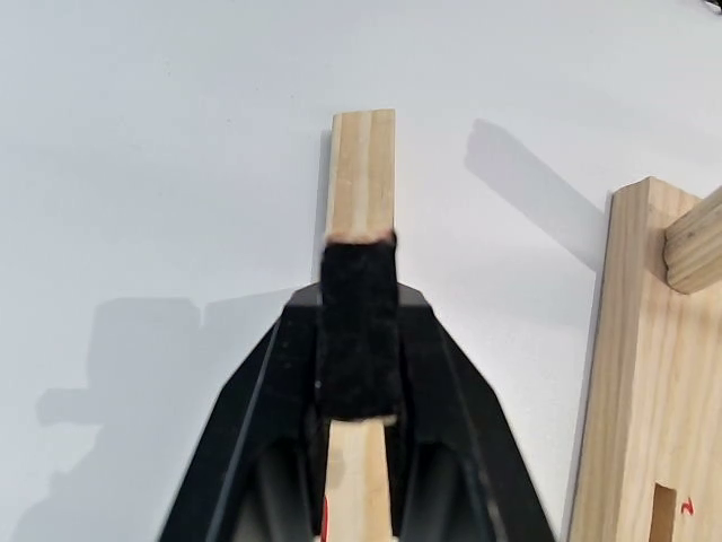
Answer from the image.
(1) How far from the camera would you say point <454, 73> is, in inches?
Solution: I'd say 8.5 inches.
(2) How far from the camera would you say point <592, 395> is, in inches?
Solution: I'd say 7.1 inches.
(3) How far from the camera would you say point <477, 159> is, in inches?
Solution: I'd say 8.0 inches.
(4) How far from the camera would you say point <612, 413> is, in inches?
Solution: I'd say 6.5 inches.
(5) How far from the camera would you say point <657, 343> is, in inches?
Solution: I'd say 6.6 inches.
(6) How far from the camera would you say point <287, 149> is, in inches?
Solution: I'd say 7.5 inches.
